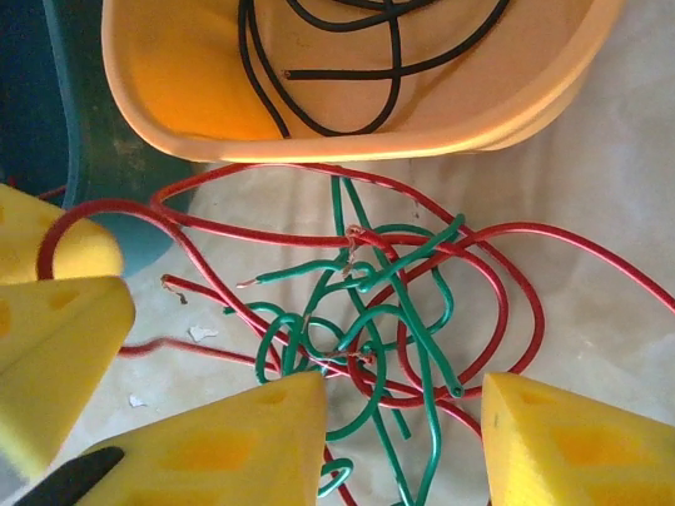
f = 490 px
### the 3d offset from hand to the shallow orange plastic tray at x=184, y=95 in hand frame
Answer in mm.
Left: 77 mm; up: 33 mm; forward: 107 mm.

### How much higher or lower than the tool line is the teal bin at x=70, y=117, as seen by the wrist camera (mm)?
Up: 29 mm.

### gripper has to go left to reach the teal bin?
Yes.

